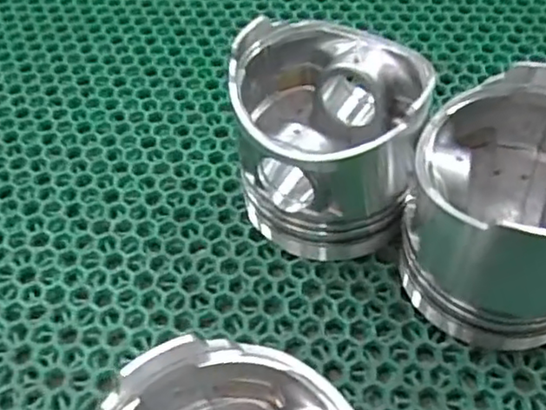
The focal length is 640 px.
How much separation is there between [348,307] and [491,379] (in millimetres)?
71

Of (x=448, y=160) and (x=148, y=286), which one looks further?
(x=148, y=286)

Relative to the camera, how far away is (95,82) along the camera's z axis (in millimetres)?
413

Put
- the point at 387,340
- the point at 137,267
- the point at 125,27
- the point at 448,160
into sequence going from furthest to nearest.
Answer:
1. the point at 125,27
2. the point at 137,267
3. the point at 387,340
4. the point at 448,160

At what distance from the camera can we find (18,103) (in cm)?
40.3

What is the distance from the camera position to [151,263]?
1.063 ft

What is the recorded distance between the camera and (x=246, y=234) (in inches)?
13.05

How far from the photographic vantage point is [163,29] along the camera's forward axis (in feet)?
1.450

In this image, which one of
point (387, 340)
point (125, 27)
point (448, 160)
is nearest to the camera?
point (448, 160)

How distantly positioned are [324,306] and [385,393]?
0.050m

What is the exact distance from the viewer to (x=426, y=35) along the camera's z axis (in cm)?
42.5

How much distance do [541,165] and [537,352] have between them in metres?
0.087

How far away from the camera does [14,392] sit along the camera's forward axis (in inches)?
11.31

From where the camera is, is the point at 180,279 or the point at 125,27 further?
the point at 125,27

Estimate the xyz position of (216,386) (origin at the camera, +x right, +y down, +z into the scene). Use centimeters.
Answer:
(-2.0, 6.5, 22.8)

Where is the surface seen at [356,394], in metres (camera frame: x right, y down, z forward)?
(0.036, 0.083, 0.277)

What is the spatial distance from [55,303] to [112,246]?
1.56 inches

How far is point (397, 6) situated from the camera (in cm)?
44.7

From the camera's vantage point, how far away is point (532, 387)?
0.894 ft

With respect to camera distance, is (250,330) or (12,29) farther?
(12,29)

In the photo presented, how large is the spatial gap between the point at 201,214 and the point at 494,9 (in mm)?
255

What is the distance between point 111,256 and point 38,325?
0.155 feet

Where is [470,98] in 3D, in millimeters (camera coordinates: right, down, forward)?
(86, -46, 275)
